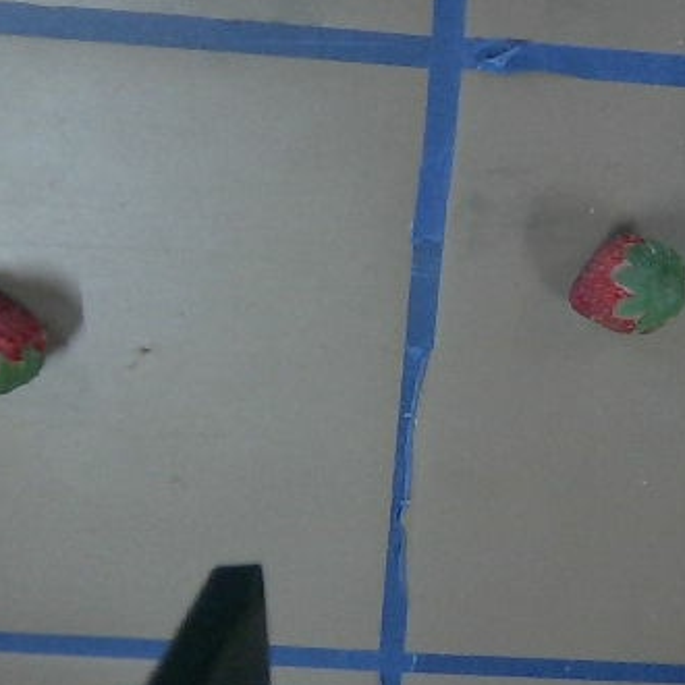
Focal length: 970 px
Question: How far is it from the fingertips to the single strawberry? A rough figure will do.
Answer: Looks like 14cm.

